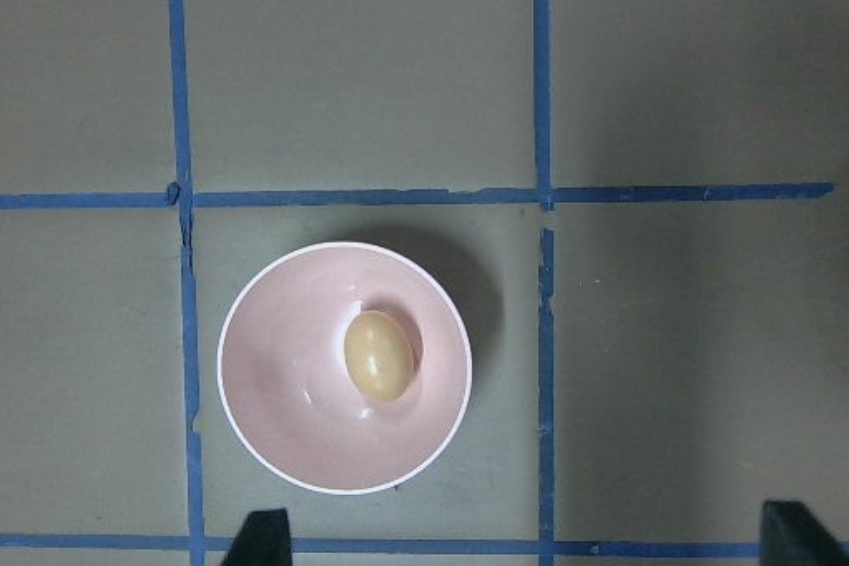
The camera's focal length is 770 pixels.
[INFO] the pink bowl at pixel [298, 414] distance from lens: 0.492 m
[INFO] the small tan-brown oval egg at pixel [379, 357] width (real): 0.043 m
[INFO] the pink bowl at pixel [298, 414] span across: 0.150 m
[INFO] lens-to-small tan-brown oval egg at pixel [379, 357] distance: 0.480 m
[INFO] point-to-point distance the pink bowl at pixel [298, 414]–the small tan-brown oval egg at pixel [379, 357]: 0.066 m
